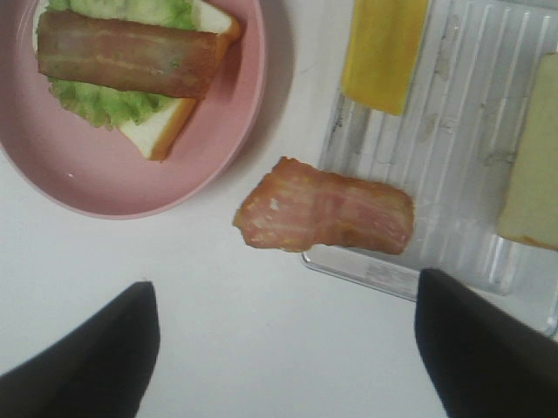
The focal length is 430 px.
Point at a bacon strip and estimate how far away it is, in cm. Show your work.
Position in the image: (117, 54)
Endpoints: (120, 90), (131, 22)
Apparent span = √((131 − 120)² + (90 − 22)²) = 69 px
Physical span ≈ 4.3 cm
Depth = focal length × physical span / apparent span = 430 × 4.3 / 69 = 26.8 cm
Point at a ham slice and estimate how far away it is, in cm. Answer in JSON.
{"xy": [301, 206], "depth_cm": 22.4}
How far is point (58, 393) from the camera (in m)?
0.07
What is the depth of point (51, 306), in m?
0.33
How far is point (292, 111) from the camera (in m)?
0.29
